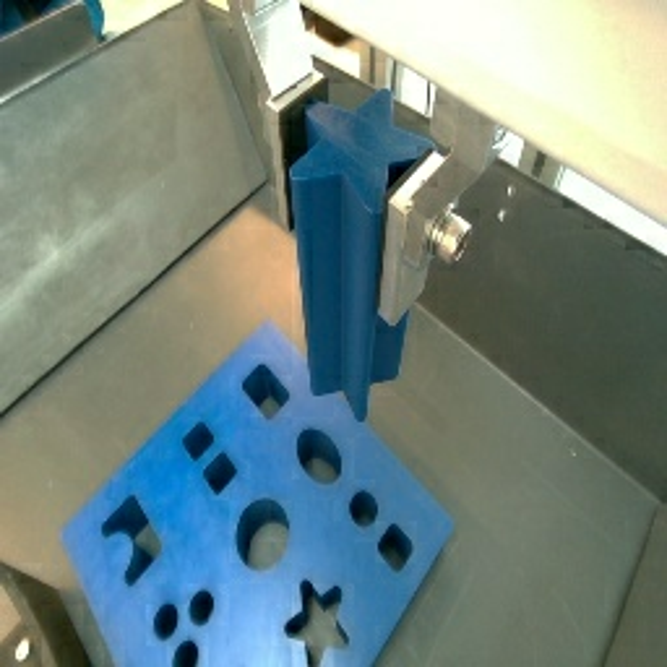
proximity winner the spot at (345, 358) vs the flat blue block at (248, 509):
spot at (345, 358)
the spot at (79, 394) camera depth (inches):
17.4
